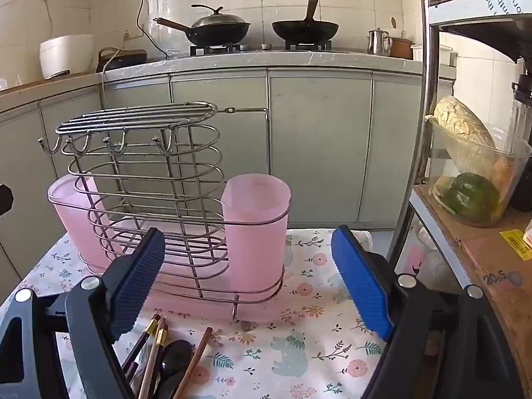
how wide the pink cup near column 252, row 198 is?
5.2 cm.
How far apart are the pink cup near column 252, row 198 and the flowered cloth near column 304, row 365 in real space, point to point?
18.8 cm.
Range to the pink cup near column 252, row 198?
22.5 cm.
